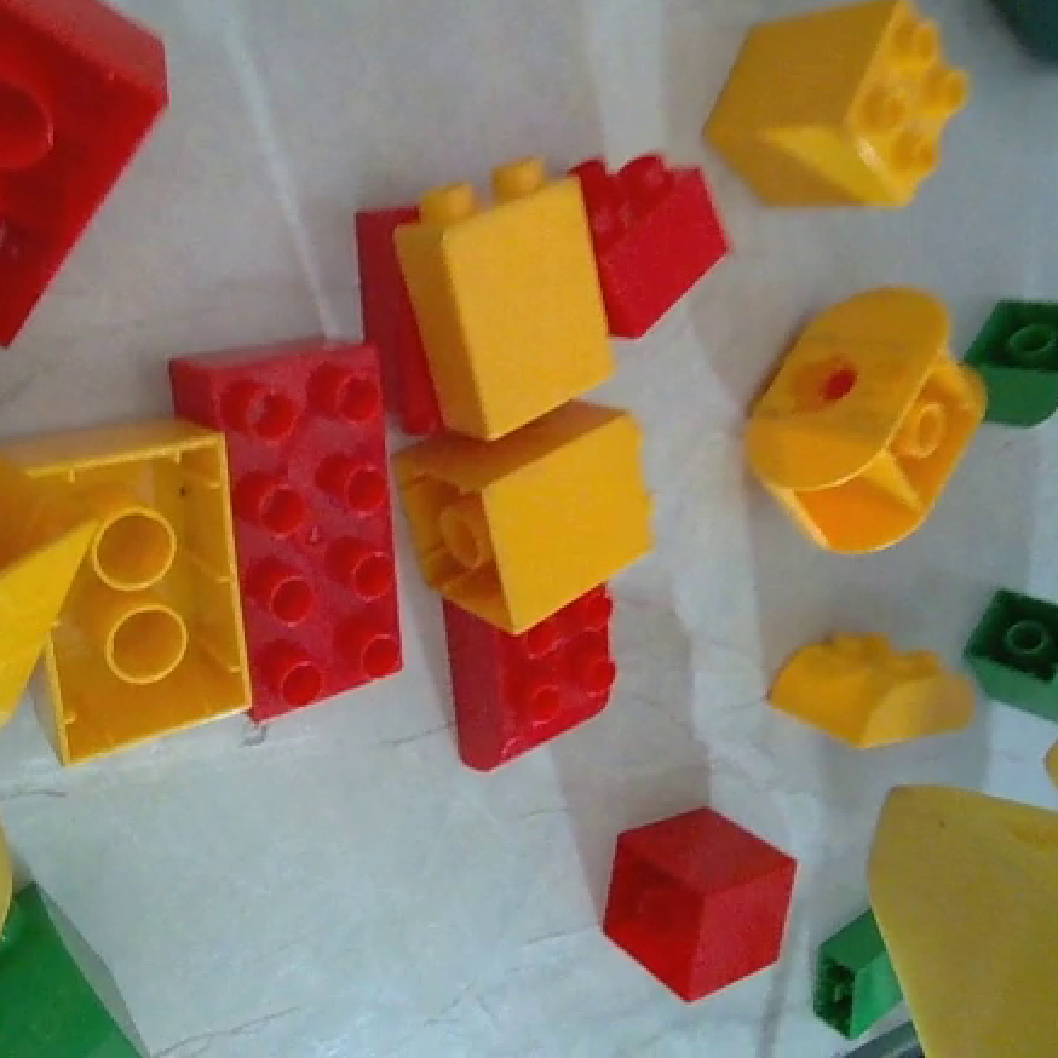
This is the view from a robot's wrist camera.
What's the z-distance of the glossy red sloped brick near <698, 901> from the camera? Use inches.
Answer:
I'd say 9.4 inches.
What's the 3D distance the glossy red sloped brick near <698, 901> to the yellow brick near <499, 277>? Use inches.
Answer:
Around 6.7 inches, point to point.
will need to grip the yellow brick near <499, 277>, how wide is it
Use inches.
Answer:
I'd estimate 1.3 inches.
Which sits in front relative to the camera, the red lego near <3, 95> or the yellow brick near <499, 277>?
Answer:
The red lego is the nearer one.
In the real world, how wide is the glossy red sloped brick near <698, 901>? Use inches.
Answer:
That'd be about 1.9 inches.
